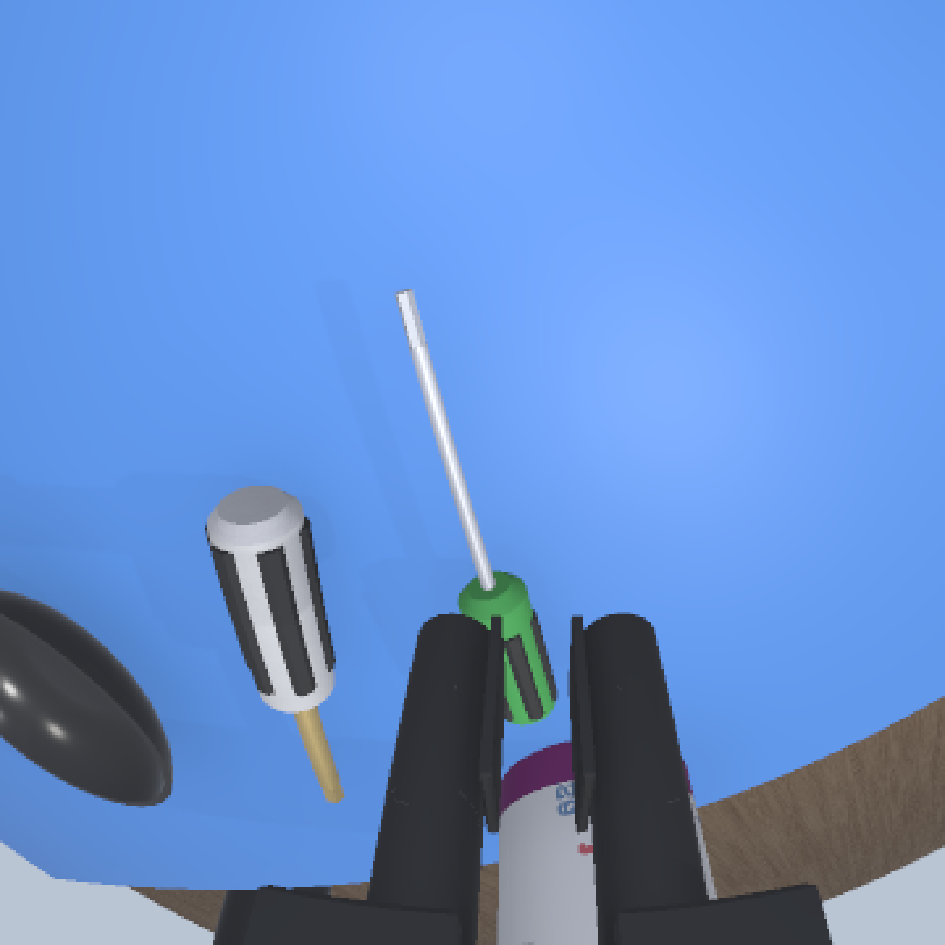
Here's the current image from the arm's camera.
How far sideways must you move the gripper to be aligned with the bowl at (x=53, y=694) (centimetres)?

Lining my fingers up with the bowl at (x=53, y=694) takes a sideways move of 18.7 cm left.

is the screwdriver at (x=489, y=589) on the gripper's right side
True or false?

False.

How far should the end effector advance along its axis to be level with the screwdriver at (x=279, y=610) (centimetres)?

The forward offset of the screwdriver at (x=279, y=610) from the gripper's fingertips along the gripper's pointing direction is 1.2 cm.

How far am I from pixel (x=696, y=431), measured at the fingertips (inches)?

Pixel (x=696, y=431) lies roughly 2.2 in from the fingertips.

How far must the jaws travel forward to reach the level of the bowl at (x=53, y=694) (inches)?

Along the gripper's pointing direction, the bowl at (x=53, y=694) lies ahead of the fingertips by 1.0 in.

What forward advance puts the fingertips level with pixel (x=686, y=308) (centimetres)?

Only counting the approach direction, pixel (x=686, y=308) is forward of the fingertip plane by 3.6 cm.

